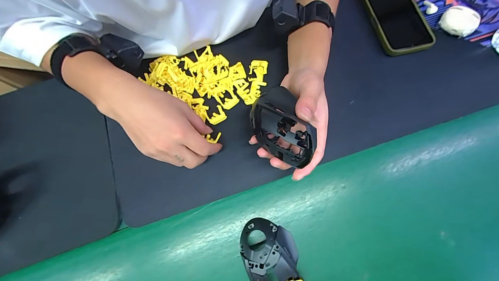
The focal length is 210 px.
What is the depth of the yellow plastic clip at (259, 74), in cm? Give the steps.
Endpoints: (257, 60), (257, 85)
Physical size ≈ 4.2 cm
Apparent size = 85 − 60 = 25 px
Depth = focal length × physical size ÷ apparent size = 210 × 4.2 ÷ 25 = 35.3 cm
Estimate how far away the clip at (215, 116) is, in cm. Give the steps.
Endpoints: (207, 120), (223, 111)
Physical size ≈ 2.9 cm
Apparent size = √((223 − 207)² + (120 − 111)²) = 18 px
Depth = focal length × physical size ÷ apparent size = 210 × 2.9 ÷ 18 = 33.8 cm
